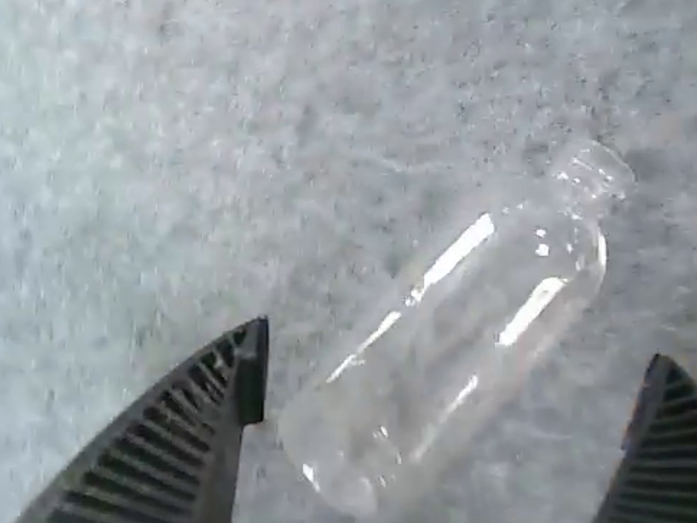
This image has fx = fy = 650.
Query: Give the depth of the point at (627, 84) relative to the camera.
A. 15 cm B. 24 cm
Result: B
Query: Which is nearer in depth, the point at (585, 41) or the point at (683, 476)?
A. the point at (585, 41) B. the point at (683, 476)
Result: B
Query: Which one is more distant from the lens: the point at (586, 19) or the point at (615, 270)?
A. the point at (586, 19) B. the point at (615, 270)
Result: A
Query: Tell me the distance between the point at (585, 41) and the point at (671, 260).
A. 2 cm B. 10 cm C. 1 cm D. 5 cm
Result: B
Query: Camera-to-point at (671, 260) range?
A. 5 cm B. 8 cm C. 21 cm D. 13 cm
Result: C
